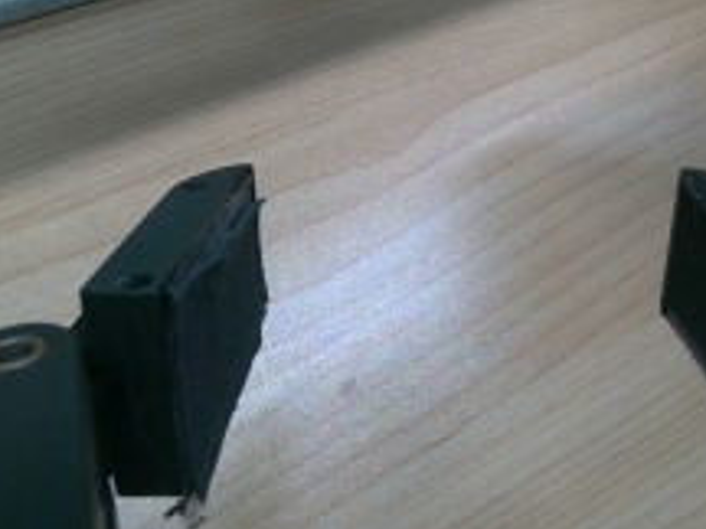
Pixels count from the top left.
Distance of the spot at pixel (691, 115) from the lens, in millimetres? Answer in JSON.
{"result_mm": 201}
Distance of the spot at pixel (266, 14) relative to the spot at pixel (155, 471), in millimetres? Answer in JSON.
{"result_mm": 148}
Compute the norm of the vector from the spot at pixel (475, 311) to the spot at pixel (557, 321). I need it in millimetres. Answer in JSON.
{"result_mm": 20}
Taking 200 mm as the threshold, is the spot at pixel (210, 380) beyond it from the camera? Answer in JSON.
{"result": false}
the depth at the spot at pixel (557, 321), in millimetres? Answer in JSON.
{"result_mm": 169}
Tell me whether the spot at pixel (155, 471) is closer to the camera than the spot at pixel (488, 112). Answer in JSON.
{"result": true}
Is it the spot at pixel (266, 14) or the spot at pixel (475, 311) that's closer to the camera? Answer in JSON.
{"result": "spot at pixel (475, 311)"}
